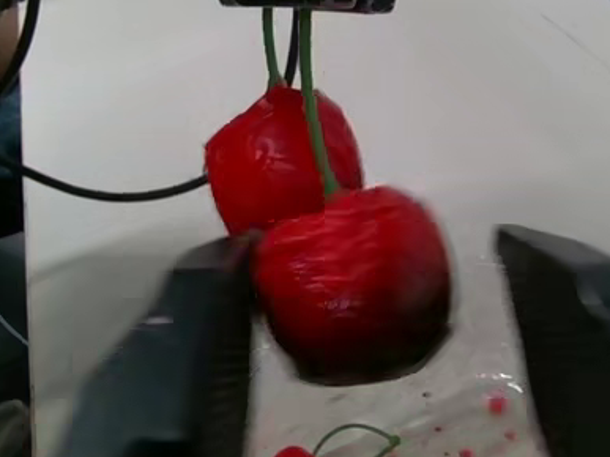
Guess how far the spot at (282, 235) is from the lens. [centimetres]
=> Roughly 8.4 centimetres.
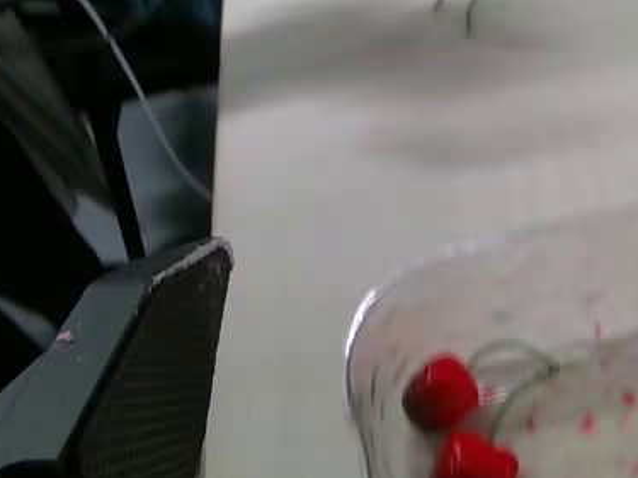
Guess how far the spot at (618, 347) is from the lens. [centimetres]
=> Roughly 26.0 centimetres.
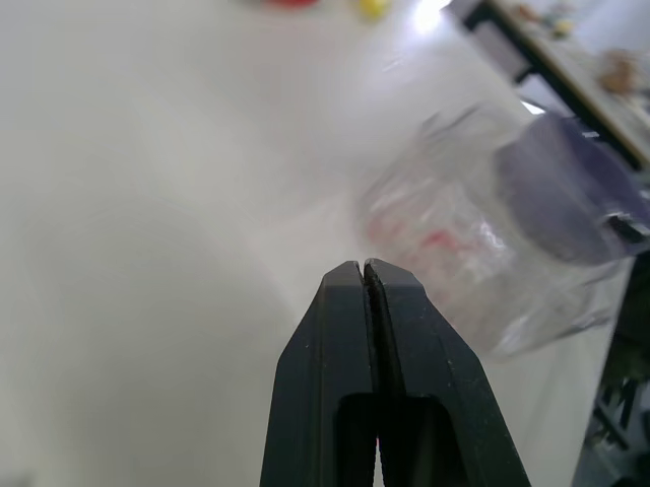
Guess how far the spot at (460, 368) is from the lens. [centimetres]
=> Roughly 6.3 centimetres.
